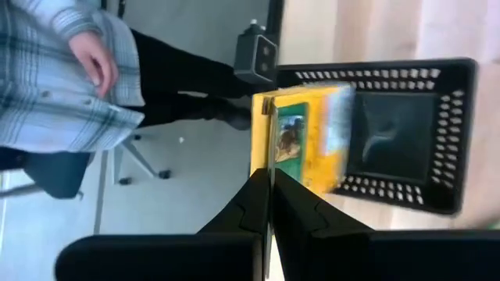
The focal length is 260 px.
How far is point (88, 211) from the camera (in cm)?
193.8
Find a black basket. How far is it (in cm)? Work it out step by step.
Position in the image: (414, 104)
Edges: (376, 62), (376, 200)
Size in pixels = 200 - 62 = 138 px
Physical size ≈ 11.3 cm
Distance from the camera = focal length × physical size / size in pixels = 260 × 11.3 / 138 = 21.3 cm
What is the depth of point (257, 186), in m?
0.09
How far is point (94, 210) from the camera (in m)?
1.90
